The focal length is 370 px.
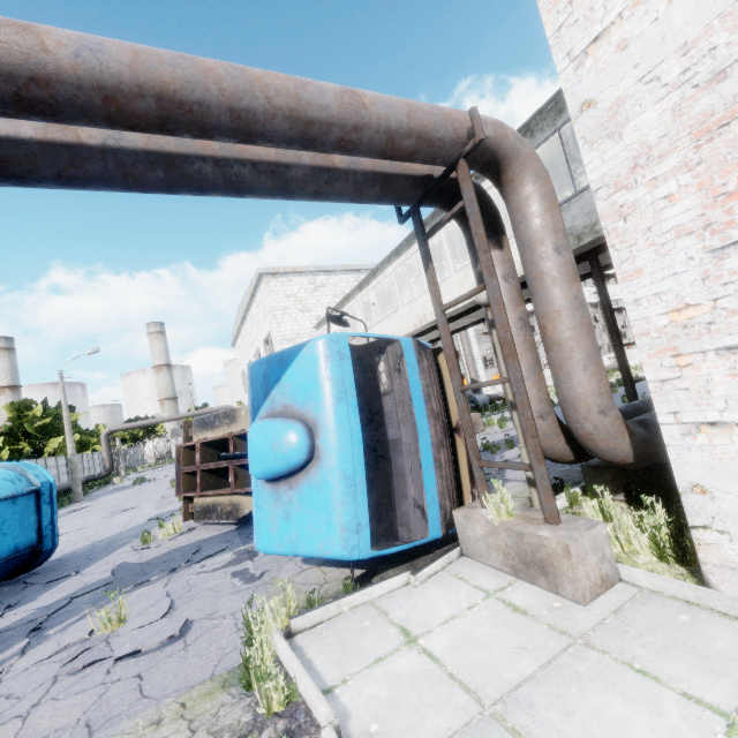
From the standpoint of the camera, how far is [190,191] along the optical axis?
384cm

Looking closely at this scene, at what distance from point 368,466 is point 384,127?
15.6ft

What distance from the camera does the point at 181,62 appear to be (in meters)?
2.84

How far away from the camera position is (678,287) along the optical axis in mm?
3061

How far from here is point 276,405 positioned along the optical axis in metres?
5.12

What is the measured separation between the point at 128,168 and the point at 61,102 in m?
0.82

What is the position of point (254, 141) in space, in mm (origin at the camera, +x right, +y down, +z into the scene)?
(-1046, -2076, 3363)

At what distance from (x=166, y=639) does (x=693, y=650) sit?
5123 millimetres

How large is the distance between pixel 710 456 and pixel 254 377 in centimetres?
520

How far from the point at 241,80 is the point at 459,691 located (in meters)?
5.12

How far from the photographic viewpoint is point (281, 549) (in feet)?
15.5

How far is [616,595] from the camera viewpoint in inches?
137

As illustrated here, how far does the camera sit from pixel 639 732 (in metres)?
2.21

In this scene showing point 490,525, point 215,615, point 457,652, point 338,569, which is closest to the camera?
point 457,652

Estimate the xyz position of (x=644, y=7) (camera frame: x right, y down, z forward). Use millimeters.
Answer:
(2216, -2912, 2973)

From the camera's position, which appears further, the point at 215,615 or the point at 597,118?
the point at 215,615

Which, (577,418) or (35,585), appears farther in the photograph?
(35,585)

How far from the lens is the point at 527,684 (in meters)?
2.72

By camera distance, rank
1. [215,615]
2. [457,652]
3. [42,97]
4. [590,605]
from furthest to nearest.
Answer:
[215,615] → [590,605] → [457,652] → [42,97]

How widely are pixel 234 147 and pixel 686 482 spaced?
17.5 ft

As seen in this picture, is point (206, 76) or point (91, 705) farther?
point (91, 705)

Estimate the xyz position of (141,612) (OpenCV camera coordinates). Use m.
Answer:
(-3.29, 3.52, 5.33)

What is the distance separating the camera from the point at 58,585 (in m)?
7.61
